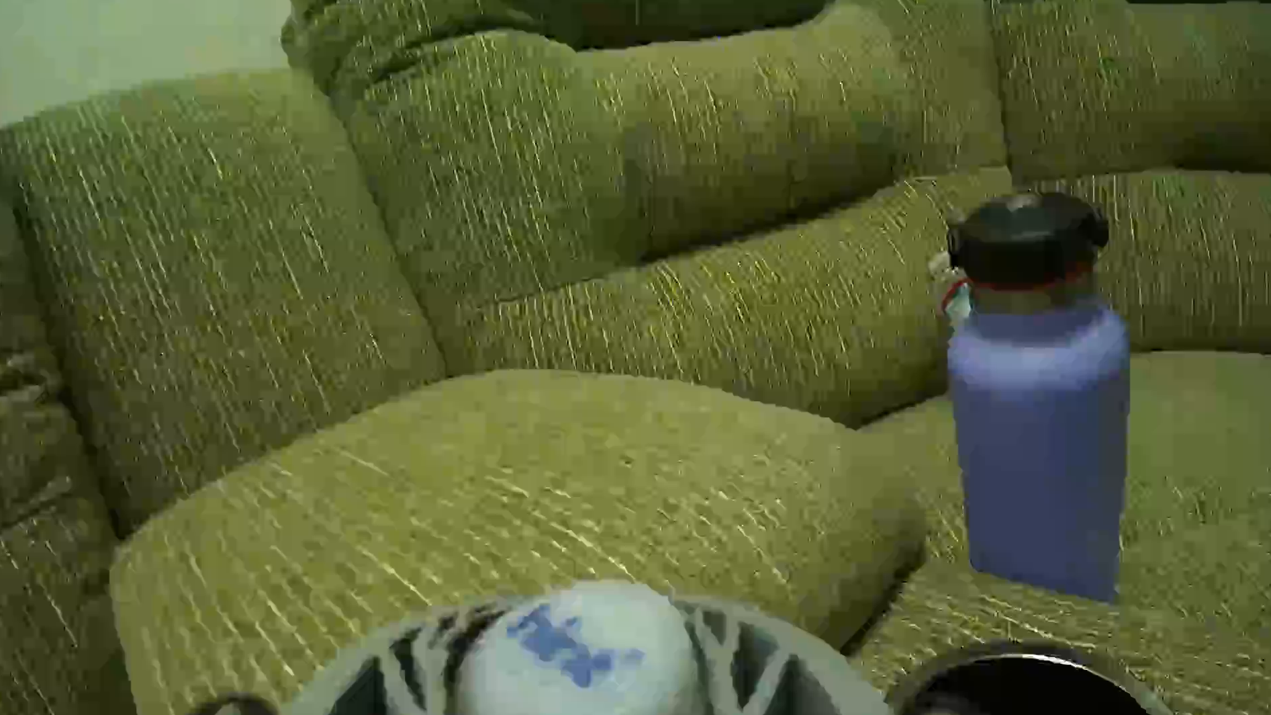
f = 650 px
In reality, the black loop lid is 2 inches wide.
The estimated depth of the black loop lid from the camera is 8 inches.
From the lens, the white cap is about 4 inches away.
